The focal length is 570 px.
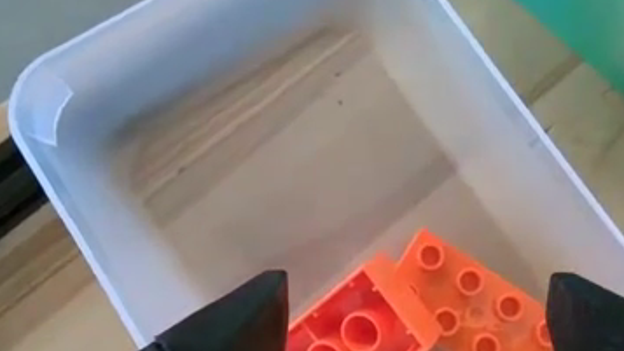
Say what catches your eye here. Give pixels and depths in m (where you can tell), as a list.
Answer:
- clear bin (163,110)
- orange-red block (486,316): 0.187 m

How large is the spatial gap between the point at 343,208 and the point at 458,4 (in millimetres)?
102

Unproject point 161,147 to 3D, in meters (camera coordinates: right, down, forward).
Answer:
(-0.059, -0.011, 0.233)

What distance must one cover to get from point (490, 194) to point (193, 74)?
0.124 m

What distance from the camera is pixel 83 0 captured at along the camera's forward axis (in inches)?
43.17

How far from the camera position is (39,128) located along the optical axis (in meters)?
0.179

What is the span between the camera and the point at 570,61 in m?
0.230

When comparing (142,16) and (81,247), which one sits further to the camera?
(142,16)

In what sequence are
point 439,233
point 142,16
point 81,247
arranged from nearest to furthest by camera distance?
point 81,247 < point 142,16 < point 439,233

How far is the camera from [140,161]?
232 millimetres

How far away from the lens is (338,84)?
0.234 m

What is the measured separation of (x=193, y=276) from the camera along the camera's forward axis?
220 millimetres

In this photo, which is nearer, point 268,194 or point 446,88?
point 446,88

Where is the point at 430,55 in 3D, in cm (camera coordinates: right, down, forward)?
(4.1, -4.1, 19.4)

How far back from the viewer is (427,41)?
191mm

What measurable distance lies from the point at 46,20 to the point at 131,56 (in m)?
1.019

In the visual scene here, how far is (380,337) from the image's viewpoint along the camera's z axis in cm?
16.6

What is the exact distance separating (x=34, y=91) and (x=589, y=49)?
0.200m
